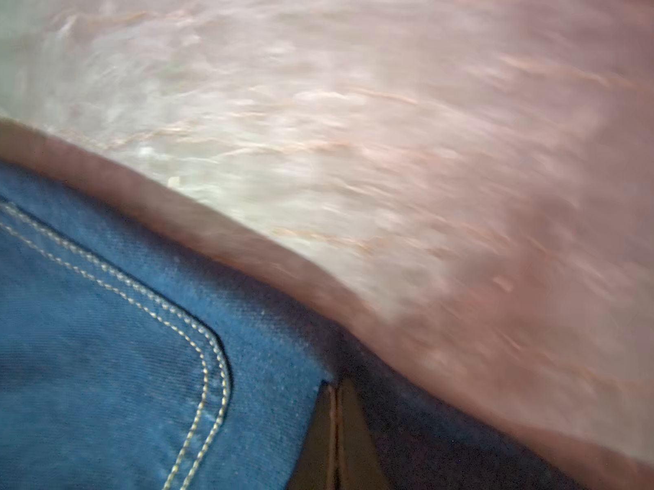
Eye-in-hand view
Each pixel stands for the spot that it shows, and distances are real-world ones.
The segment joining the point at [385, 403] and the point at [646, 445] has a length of nine centimetres.
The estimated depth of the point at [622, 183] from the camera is nine centimetres.
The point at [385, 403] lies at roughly ten centimetres from the camera.
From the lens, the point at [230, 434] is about eleven centimetres away.
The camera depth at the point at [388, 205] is ten centimetres.
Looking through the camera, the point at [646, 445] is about nine centimetres away.
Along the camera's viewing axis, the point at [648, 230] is nine centimetres out.
